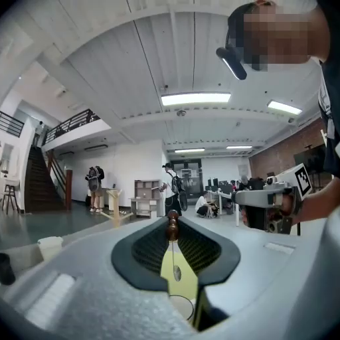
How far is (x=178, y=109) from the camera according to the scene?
7.872 ft

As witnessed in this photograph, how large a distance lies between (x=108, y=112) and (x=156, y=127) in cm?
159.1

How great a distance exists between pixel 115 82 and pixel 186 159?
4.802 metres

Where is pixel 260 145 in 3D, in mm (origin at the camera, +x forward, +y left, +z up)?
(4067, -4761, 1306)

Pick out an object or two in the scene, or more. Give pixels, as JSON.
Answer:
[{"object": "thin spoon", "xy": [173, 229]}]

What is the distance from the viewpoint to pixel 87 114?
3330 millimetres

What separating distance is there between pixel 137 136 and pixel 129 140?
52.8 centimetres

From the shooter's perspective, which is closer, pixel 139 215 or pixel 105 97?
pixel 105 97

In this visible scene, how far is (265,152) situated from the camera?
4.156 metres

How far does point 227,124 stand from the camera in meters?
3.001

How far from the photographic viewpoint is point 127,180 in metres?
3.755

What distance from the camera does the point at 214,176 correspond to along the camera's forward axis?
5.179m

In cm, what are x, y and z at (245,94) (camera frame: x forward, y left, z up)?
(166.4, -179.4, 179.7)

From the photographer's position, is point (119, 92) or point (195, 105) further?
point (195, 105)

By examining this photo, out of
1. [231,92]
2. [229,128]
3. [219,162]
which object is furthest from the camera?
[219,162]

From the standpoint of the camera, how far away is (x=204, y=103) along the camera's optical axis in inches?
84.22

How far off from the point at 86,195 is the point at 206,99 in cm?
562.4

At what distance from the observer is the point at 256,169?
15.890 ft
